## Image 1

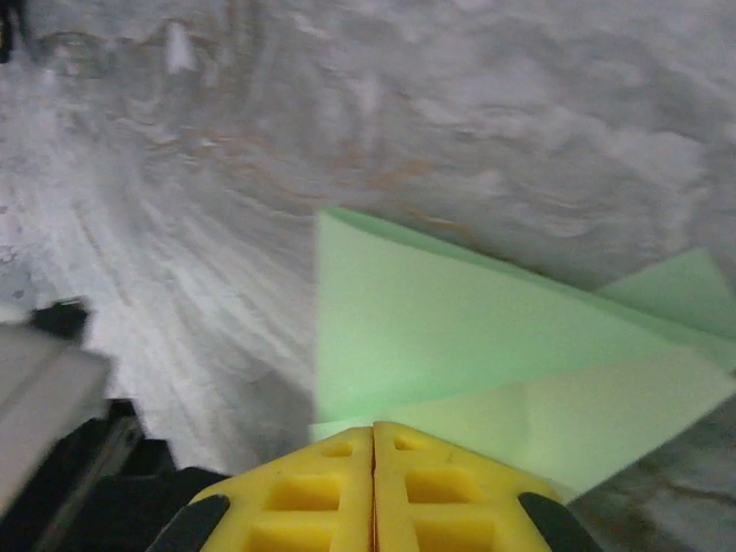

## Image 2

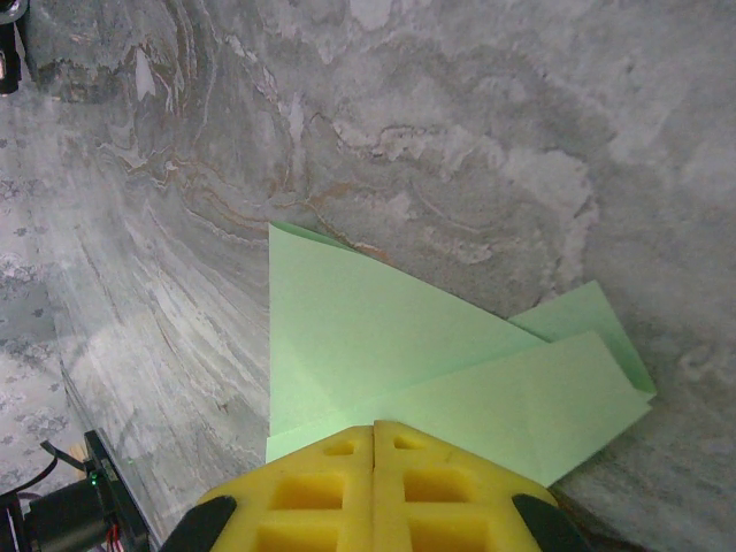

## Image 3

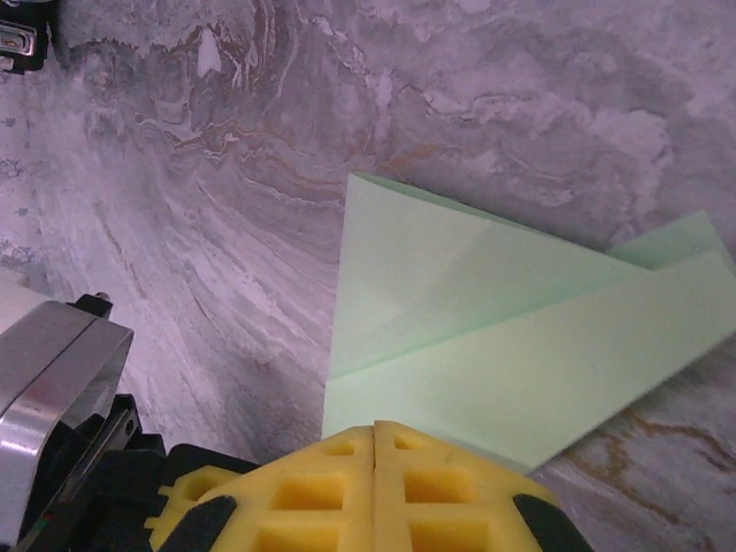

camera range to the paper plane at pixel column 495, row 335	87 millimeters.
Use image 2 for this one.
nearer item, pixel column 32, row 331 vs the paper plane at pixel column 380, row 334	The paper plane at pixel column 380, row 334.
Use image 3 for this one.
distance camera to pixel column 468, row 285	92 millimeters.
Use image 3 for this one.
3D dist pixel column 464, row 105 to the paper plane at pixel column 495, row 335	50 millimeters.
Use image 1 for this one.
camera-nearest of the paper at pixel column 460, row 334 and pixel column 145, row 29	The paper at pixel column 460, row 334.
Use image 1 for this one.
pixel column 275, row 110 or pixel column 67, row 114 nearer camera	Pixel column 275, row 110.
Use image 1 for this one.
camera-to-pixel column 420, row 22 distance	88 millimeters.
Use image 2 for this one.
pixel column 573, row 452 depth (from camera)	63 millimeters.
